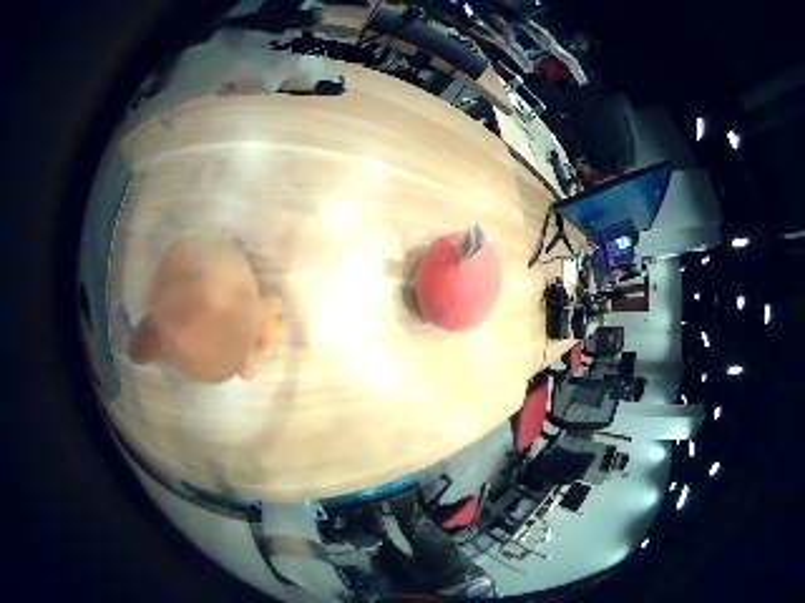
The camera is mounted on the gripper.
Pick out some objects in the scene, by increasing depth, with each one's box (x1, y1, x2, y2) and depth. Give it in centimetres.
- red ball: [415, 231, 503, 332], 18.9 cm
- red chair: [513, 374, 551, 452], 89.3 cm
- red chair: [569, 342, 584, 374], 153.2 cm

